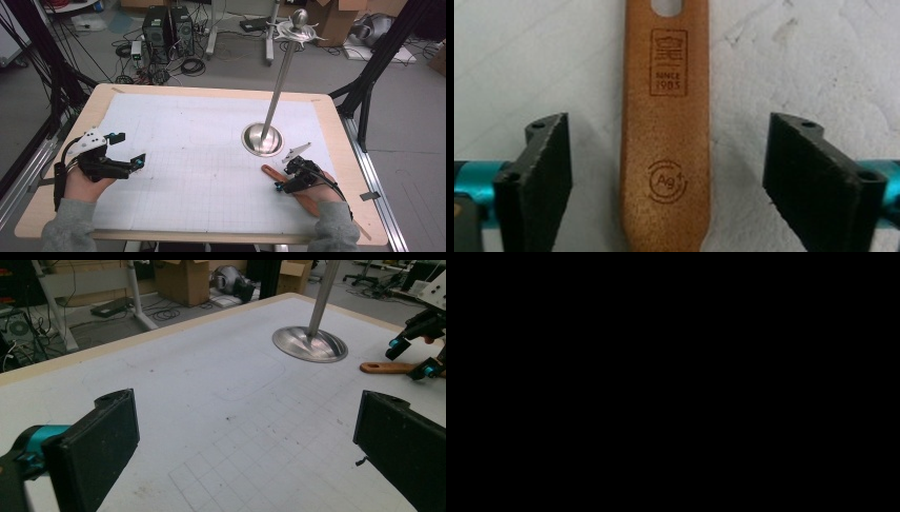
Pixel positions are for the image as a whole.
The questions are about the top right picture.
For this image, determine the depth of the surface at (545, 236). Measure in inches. Its depth is about 2.8 inches.
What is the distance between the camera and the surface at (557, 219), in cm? I'd estimate 7.8 centimeters.
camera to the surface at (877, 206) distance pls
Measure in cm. The camera is 6.7 centimeters from the surface at (877, 206).
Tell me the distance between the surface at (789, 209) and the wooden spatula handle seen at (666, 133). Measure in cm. approx 3.6 centimeters
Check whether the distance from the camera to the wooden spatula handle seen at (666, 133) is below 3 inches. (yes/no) no
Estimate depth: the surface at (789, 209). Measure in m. Around 0.085 meters.
